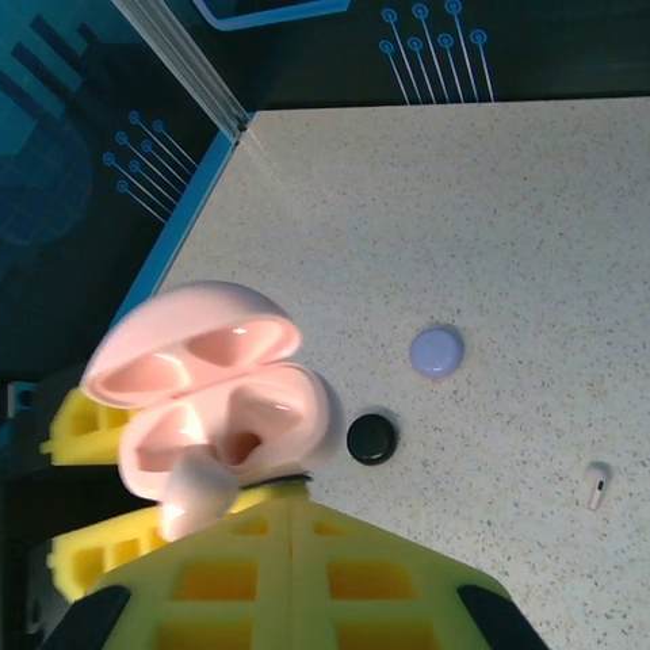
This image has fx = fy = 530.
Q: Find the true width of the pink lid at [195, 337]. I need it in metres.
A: 0.022 metres
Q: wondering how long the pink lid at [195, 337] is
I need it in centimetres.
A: 4.4 centimetres
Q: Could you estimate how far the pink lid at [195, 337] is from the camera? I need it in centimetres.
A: 10.8 centimetres
